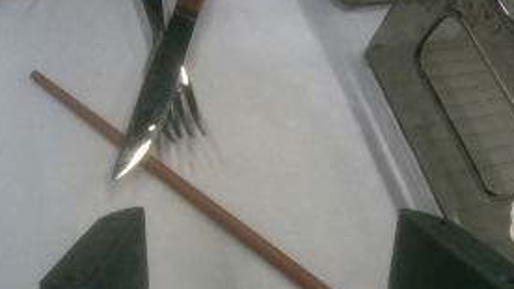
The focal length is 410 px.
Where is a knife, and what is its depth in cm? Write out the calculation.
Pixel: (155, 99)
Edges: (145, 75), (173, 85)
Span in pixels = √((173 - 145)² + (85 - 75)²) = 30 px
True span ≈ 1.5 cm
Depth = focal length · true span / span in pixels = 410 · 1.5 / 30 = 20.5 cm
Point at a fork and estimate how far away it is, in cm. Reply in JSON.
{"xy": [185, 122], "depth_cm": 19.7}
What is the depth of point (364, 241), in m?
0.192
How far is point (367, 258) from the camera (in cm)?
18.9
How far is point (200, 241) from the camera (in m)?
0.178
